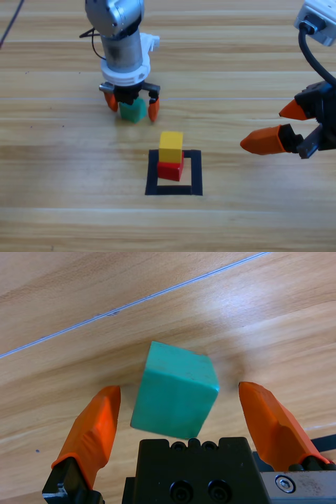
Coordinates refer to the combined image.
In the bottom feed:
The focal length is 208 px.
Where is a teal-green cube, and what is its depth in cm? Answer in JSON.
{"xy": [176, 389], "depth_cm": 10.5}
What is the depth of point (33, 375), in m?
0.15
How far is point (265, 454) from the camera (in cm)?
10.5
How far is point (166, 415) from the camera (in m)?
0.11
